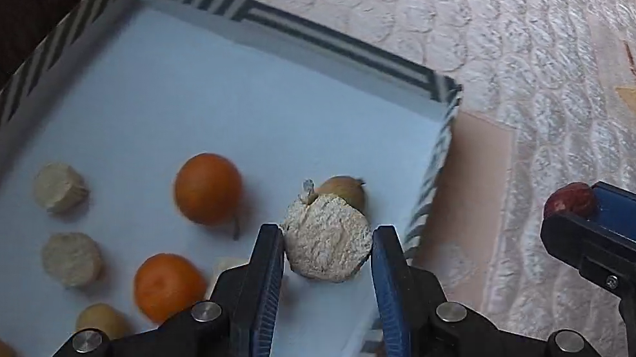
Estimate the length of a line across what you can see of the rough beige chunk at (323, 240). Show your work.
Physical size ≈ 2.8 cm
Edge pixels: (305, 277), (344, 199)
Size in pixels = sqrt((344 - 305)^2 + (277 - 199)^2) = 87 px
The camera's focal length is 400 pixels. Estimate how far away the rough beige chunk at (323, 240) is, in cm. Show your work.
Distance from the camera = focal length * physical size / size in pixels = 400 * 2.8 / 87 = 12.9 cm
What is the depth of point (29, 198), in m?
0.174
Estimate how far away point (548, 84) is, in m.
0.255
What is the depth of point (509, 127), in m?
0.233
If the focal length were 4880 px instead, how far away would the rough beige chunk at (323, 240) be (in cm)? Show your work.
Distance from the camera = focal length * physical size / size in pixels = 4880 * 2.8 / 87 = 157.1 cm
